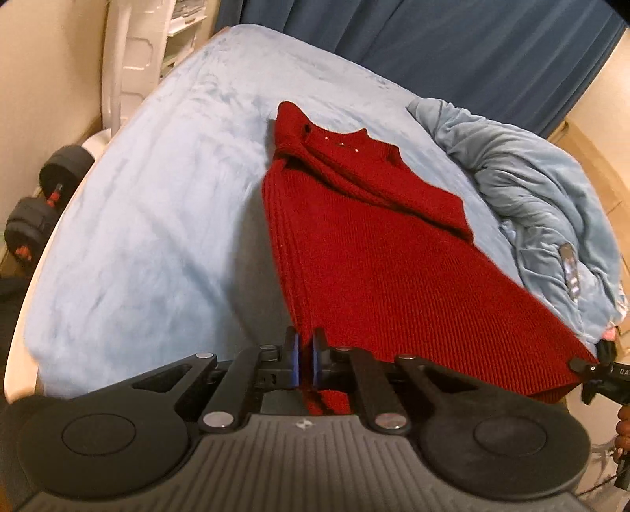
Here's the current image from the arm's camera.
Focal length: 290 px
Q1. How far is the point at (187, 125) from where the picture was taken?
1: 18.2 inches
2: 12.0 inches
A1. 1: 18.2 inches

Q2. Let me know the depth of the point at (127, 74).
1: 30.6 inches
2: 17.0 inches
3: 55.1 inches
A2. 1: 30.6 inches

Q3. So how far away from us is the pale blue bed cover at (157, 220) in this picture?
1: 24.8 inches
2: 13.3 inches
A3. 2: 13.3 inches

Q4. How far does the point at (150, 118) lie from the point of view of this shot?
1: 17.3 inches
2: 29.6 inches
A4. 1: 17.3 inches

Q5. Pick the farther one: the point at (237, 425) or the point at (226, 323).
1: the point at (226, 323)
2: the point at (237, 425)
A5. 1: the point at (226, 323)

